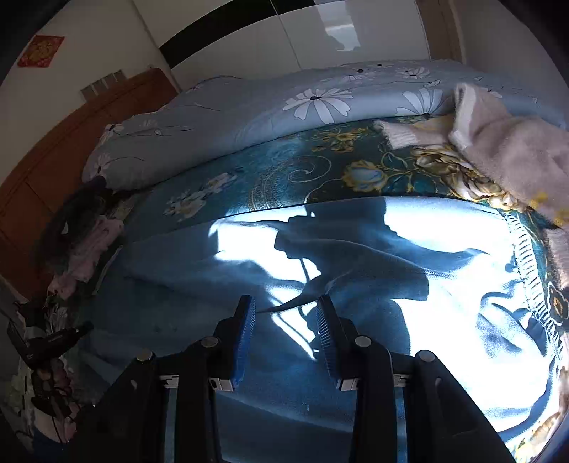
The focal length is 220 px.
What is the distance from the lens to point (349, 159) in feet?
1.10

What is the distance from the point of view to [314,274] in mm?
223

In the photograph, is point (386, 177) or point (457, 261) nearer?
point (457, 261)

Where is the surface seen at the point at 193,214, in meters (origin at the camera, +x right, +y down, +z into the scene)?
(-0.183, -0.061, 0.417)

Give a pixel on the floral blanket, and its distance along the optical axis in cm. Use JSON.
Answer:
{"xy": [320, 171], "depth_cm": 34.3}

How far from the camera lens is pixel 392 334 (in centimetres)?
15.3

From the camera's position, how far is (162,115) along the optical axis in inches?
33.48

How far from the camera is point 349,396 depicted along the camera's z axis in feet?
0.44

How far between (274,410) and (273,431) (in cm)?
2.0

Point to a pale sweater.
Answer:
[512, 152]

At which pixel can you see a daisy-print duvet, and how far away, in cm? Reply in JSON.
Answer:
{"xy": [284, 110], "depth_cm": 46.4}

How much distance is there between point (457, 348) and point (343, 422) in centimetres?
10.8

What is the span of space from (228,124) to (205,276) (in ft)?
1.67

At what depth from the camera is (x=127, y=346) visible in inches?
10.09

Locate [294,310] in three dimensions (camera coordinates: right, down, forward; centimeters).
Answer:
(1.1, 6.3, 20.4)

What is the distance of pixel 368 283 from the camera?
0.620 feet

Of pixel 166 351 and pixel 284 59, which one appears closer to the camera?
pixel 166 351

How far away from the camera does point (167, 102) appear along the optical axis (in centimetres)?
119.3

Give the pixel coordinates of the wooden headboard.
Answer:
[53,160]

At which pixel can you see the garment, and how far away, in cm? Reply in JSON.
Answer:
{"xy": [462, 320], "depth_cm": 13.1}

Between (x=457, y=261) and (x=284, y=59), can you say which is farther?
(x=284, y=59)

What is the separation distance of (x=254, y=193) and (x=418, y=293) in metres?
0.30
